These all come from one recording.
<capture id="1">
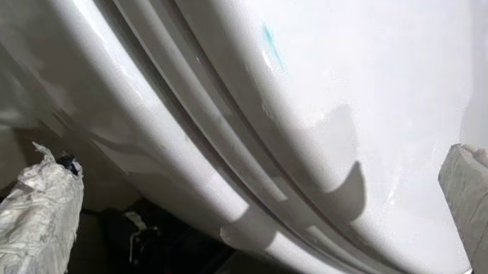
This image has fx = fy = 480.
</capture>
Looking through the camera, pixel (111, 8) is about 12.1 cm away.
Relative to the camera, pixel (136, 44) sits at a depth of 12.6 cm.
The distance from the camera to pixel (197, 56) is 12.2 cm.
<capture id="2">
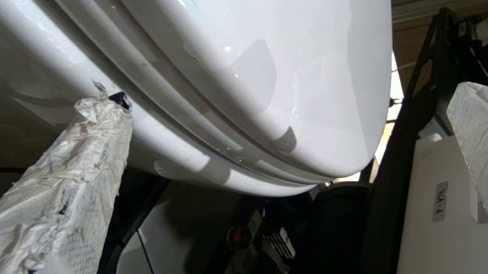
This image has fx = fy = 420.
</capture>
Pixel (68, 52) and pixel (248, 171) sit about 8.7 cm from each other.
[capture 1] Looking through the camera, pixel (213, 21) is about 11.5 cm away.
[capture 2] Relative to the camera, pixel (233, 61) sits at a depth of 12.6 cm.
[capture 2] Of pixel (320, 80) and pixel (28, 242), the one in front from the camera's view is pixel (28, 242).
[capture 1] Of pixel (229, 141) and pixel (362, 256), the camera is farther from pixel (362, 256).
